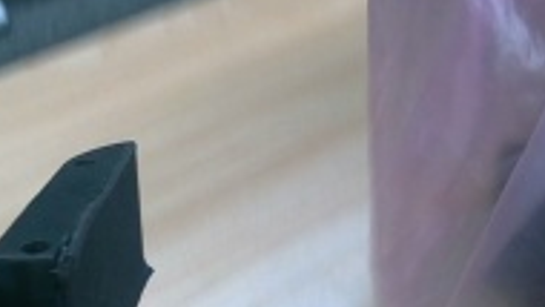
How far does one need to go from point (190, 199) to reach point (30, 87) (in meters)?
0.126

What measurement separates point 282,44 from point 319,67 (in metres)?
0.030

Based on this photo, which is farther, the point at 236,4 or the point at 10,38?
the point at 10,38

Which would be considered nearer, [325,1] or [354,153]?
[354,153]

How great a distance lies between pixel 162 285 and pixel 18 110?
14.0 centimetres

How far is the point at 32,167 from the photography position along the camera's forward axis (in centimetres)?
29.5

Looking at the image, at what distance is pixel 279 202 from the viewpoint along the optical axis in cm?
27.7

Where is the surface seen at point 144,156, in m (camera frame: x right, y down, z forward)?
(-0.061, 0.002, 0.299)

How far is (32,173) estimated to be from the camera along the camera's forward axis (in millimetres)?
292

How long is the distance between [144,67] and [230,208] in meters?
0.116

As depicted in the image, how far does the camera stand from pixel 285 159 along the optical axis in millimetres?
296

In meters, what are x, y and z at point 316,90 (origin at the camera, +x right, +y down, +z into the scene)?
(0.023, -0.033, 0.332)

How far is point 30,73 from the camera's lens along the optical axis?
346 millimetres

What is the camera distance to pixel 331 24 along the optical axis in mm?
376

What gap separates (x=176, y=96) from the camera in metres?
0.331

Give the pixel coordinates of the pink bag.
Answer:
(503, 124)

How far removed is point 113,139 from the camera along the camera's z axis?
308 mm

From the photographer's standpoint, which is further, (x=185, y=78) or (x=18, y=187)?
(x=185, y=78)
